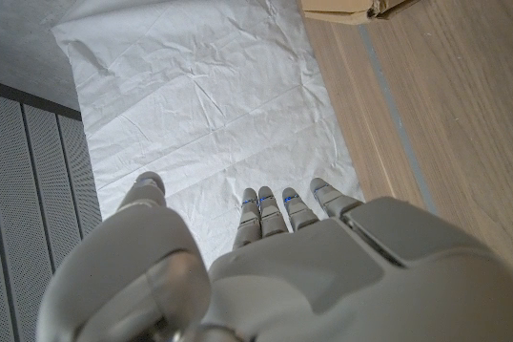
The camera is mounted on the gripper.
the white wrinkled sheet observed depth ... 26 inches.
